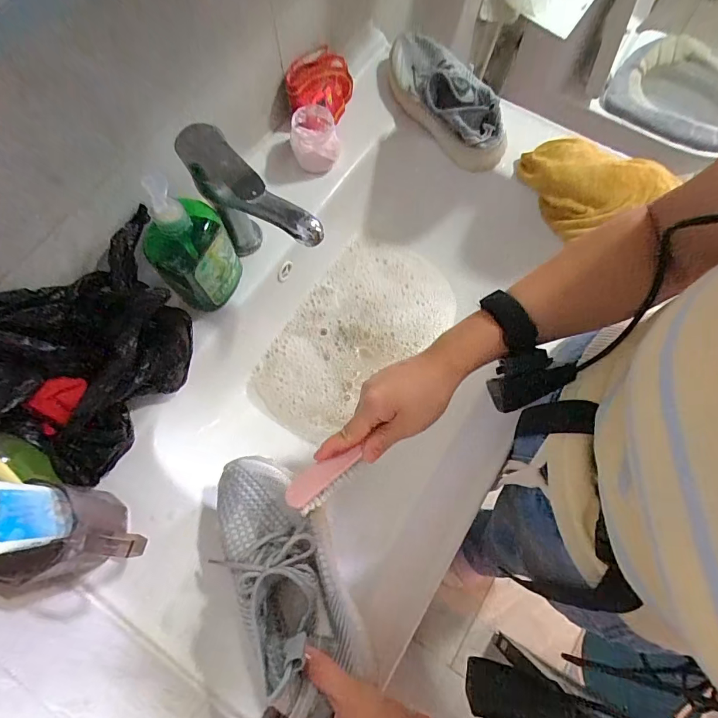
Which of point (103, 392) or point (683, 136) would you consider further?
point (683, 136)

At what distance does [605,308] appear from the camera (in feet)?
1.151

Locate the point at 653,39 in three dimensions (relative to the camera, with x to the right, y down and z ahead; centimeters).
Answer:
(77.7, -84.2, 109.2)

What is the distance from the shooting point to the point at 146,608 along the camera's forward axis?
0.401 metres

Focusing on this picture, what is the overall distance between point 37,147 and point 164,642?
0.457 meters

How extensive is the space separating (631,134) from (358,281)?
918mm

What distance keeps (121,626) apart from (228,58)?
605 millimetres

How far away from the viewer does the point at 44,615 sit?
1.126 feet

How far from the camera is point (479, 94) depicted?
53.1 cm

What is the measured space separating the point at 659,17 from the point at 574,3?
1241 millimetres

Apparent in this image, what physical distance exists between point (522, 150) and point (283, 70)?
33.0 cm

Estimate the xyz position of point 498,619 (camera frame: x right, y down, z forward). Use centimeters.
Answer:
(36.3, 67.8, 107.6)

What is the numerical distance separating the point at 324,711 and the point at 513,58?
1.542 m

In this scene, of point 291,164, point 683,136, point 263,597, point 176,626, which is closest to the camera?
point 263,597

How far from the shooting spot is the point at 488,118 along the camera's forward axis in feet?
1.773

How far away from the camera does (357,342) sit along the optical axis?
614 millimetres

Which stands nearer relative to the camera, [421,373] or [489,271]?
[421,373]

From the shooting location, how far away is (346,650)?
13.52 inches

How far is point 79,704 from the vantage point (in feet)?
0.945

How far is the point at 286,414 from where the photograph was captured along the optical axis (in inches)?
22.99

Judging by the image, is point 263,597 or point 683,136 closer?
point 263,597

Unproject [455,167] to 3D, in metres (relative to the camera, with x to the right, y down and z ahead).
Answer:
(0.135, -0.266, 0.576)

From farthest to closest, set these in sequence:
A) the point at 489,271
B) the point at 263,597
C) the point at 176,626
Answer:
the point at 489,271 > the point at 176,626 > the point at 263,597
